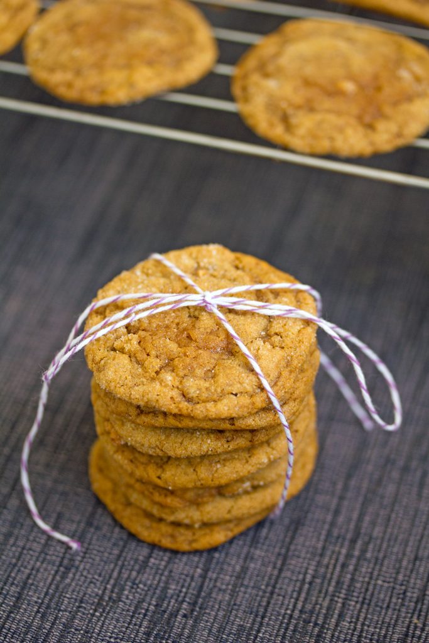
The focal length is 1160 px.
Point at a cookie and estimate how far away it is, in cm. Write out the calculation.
Location: (198, 339)
Endpoints: (85, 352), (314, 329)
Apparent span = √((314 - 85)² + (352 - 329)²) = 230 px
Physical span ≈ 7.4 cm
Depth = focal length · physical span / apparent span = 1160 · 7.4 / 230 = 37.3 cm
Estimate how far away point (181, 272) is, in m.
0.394
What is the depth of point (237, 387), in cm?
36.1
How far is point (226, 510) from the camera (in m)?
0.399
